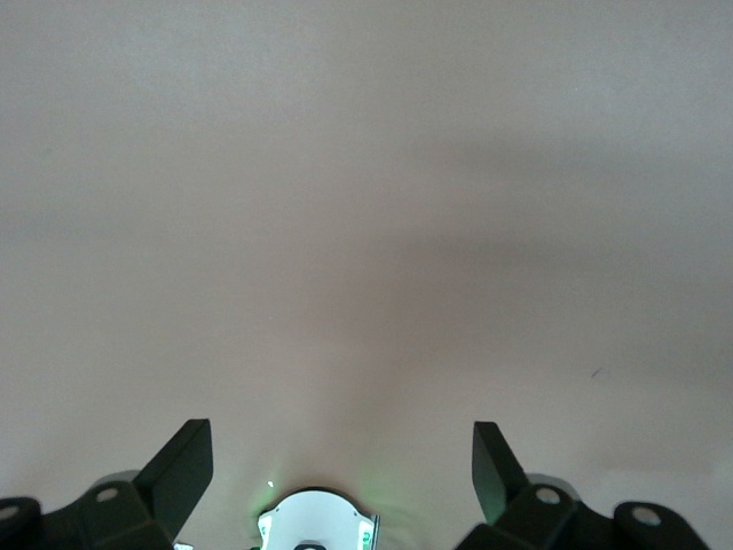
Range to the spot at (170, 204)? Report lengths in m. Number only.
0.535
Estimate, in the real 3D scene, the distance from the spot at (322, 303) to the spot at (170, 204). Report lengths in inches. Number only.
8.7
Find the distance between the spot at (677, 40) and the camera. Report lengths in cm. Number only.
45.1
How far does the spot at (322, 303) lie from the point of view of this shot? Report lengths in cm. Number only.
57.7
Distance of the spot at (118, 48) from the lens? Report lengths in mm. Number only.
472
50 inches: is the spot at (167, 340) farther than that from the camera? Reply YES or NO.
NO
